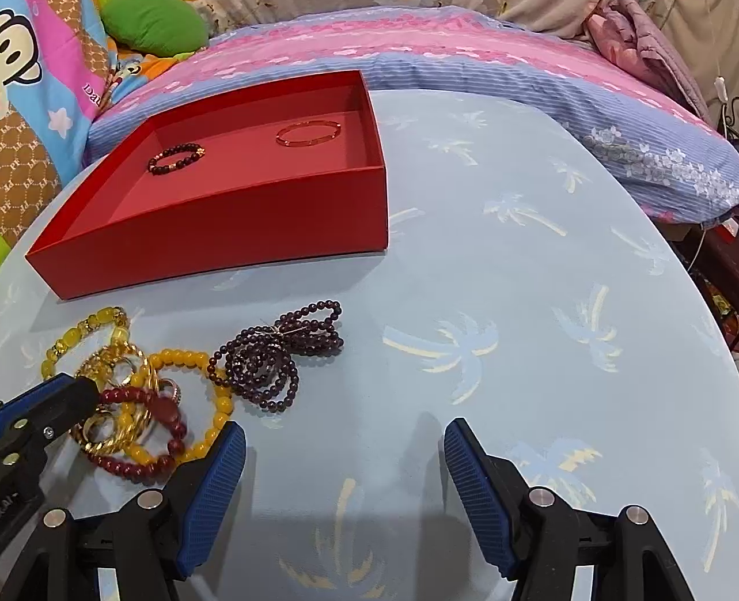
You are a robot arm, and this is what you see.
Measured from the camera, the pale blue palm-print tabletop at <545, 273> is 17.7 centimeters away.
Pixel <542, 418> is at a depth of 12.7 centimeters.
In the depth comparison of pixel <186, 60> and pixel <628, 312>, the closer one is pixel <628, 312>.
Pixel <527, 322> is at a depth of 15.8 centimeters.
